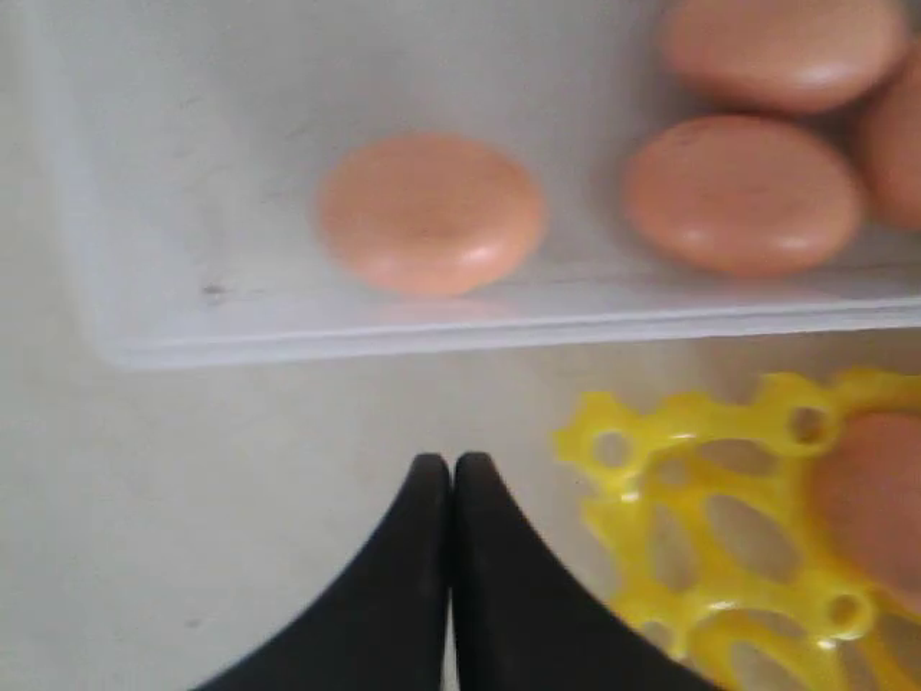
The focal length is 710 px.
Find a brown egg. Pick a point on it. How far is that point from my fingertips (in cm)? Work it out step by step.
Where the fingertips would meet: pixel (455, 504), depth ≈ 12.0 cm
Brown egg: pixel (426, 215), depth ≈ 17.2 cm
Ahead = object depth - fingertip depth = 17.2 - 12.0 = 5.2 cm
Right of the fingertips ≈ -0.7 cm
Down from the fingertips ≈ -5.6 cm
Distance = √(ahead² + right² + down²) = √(5.2² + (-0.7)² + (-5.6)²) = 7.7 cm
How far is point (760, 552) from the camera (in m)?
0.216
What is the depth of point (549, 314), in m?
0.213
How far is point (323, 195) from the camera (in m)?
0.175
